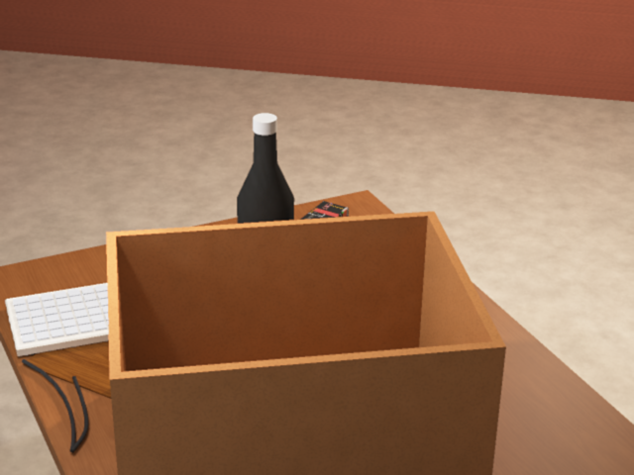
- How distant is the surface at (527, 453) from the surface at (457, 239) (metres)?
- ~1.74 m
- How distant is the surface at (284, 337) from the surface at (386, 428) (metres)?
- ~0.31 m
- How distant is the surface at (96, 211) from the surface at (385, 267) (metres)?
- ~1.88 m
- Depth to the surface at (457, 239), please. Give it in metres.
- Estimated at 3.15 m.
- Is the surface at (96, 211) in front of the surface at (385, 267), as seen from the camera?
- nope
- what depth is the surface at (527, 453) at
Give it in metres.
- Estimated at 1.44 m.
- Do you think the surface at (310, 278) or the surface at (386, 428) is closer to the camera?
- The surface at (386, 428) sits closer.
